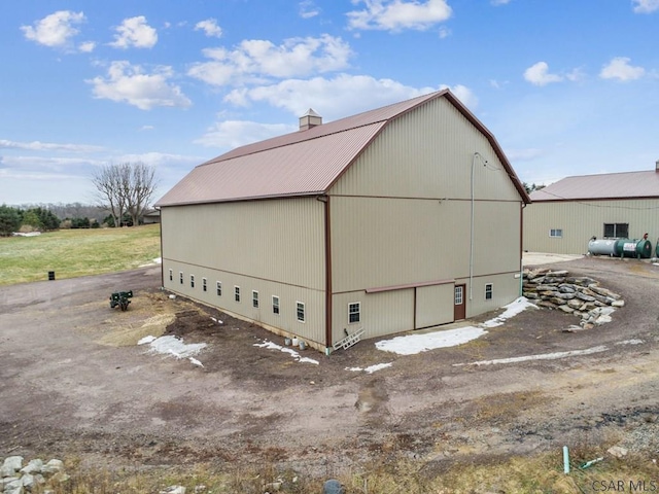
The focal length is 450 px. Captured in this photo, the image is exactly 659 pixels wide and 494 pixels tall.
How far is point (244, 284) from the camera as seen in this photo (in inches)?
858

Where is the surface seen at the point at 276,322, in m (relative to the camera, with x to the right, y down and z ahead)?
(-2.27, 3.24, 19.39)

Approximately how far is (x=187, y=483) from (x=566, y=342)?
1404 centimetres

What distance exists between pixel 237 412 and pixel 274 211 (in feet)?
30.5

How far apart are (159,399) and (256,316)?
7.96m

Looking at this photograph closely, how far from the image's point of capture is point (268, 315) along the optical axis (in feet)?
65.5

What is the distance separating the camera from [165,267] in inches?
1254

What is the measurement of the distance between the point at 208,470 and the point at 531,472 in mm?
6129

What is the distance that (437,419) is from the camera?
35.2 feet

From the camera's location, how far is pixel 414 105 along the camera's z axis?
18.2 m

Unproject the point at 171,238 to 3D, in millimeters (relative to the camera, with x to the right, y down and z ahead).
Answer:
(-10553, -584, 30266)

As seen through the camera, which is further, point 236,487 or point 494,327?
point 494,327

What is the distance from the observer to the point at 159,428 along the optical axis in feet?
36.9

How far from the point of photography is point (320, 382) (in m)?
13.9

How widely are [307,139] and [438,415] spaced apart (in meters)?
14.7

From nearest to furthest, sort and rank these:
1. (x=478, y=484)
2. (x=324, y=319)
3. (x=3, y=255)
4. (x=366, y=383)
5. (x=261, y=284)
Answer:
(x=478, y=484) < (x=366, y=383) < (x=324, y=319) < (x=261, y=284) < (x=3, y=255)

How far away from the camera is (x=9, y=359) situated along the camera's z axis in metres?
17.5

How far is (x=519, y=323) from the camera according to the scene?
1975cm

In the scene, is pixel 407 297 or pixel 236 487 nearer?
pixel 236 487

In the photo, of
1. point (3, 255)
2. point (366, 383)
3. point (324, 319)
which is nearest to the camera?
point (366, 383)

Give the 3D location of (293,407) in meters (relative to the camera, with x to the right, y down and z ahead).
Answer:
(-0.95, 4.30, 12.17)

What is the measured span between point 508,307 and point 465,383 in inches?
419

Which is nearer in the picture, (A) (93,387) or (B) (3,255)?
(A) (93,387)
